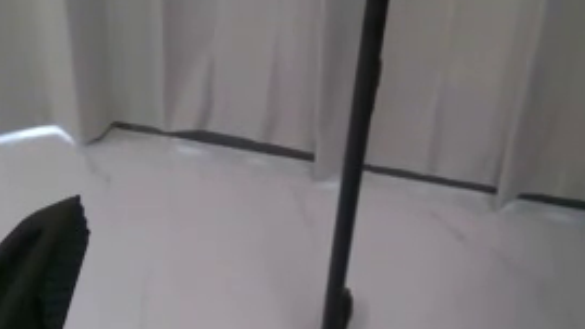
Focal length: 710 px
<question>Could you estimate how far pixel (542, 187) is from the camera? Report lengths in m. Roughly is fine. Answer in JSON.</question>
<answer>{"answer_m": 1.56}</answer>
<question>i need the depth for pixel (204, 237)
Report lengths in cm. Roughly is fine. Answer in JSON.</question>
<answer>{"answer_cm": 133}</answer>
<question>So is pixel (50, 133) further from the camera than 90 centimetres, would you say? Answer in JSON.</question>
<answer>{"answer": true}</answer>
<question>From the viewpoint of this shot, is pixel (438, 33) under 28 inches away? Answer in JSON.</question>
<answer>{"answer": false}</answer>
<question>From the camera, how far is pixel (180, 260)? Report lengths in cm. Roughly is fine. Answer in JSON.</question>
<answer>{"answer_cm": 126}</answer>
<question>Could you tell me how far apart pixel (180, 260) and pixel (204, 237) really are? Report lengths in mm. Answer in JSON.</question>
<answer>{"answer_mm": 86}</answer>
